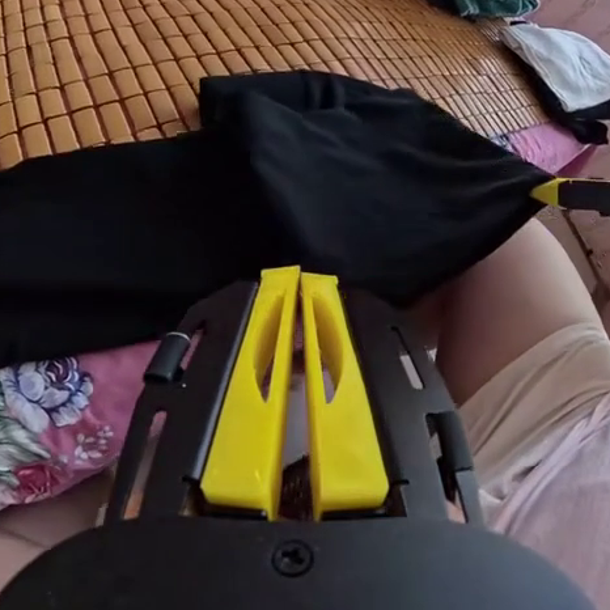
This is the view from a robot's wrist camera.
Query: the point at (55, 81) further than 10 cm from cam
A. Yes B. No
Result: A
Query: How much distance separates the camera from the point at (106, 440)?
A. 25 cm B. 70 cm C. 42 cm
Result: A
Query: Say the depth of the point at (80, 375).
A. 25 cm B. 14 cm
Result: A
Query: Taking depth into account, what's the distance between the point at (55, 81) and the point at (66, 250)?
A. 5 cm B. 20 cm C. 10 cm
Result: B
Query: Tell me the distance between the point at (367, 486) and the point at (5, 364).
A. 56 cm B. 234 cm C. 115 cm D. 28 cm
Result: D
